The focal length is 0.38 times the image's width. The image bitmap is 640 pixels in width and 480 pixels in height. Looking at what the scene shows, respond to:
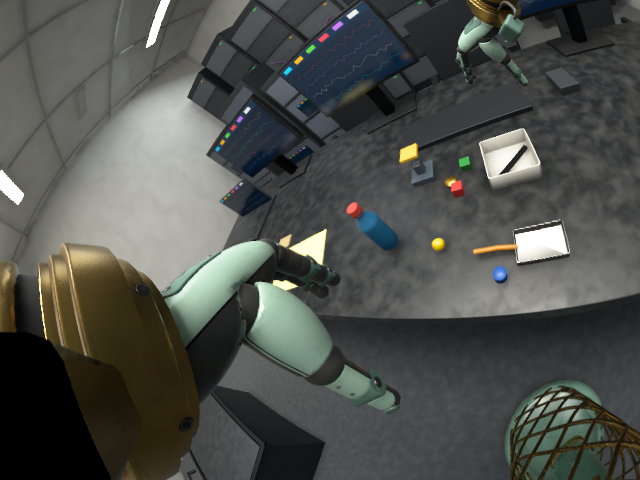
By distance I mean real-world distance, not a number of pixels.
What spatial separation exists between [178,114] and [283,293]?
424.5cm

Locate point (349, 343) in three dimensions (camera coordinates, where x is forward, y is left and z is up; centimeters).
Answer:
(143.8, -18.7, -65.5)

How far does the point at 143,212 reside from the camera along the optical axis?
261.1 centimetres

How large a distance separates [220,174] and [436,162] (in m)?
3.508

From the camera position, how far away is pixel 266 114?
3.435 ft

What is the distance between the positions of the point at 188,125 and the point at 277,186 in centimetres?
282.2

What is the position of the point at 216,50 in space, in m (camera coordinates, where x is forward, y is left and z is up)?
(2.310, 1.361, 2.492)

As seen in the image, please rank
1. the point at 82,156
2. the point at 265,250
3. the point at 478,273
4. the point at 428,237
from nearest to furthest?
the point at 265,250, the point at 478,273, the point at 428,237, the point at 82,156

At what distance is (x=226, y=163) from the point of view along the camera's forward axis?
2.894 meters

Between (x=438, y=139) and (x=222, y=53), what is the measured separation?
3195mm

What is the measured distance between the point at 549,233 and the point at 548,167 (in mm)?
169

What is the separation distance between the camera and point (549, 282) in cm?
28.1

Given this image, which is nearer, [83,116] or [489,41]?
[489,41]

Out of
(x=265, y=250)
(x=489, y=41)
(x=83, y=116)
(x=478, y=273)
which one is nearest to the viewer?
(x=265, y=250)

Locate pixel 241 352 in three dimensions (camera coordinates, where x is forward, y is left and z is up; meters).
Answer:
(2.315, 0.838, -1.201)

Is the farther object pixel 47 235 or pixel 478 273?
pixel 47 235

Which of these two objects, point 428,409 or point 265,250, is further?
point 428,409

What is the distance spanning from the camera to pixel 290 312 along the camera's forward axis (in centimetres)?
7.7

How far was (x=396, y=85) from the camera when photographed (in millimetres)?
2247

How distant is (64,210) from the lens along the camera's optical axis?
1.818 meters

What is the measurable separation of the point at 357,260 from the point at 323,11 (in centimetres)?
252.5

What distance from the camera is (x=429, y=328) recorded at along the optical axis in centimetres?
111.2

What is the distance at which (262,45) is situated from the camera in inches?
84.58
